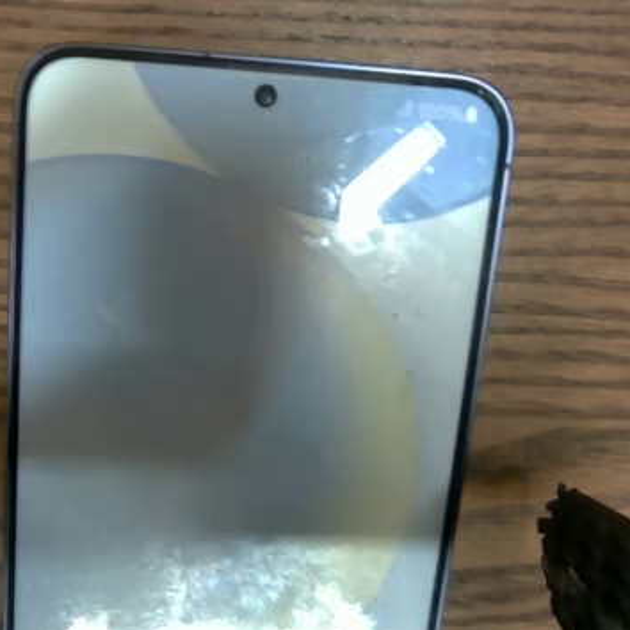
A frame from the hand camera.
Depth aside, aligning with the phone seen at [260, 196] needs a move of 0.00 meters right and 0.05 meters up.
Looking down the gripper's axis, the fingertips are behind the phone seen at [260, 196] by 0.02 meters.
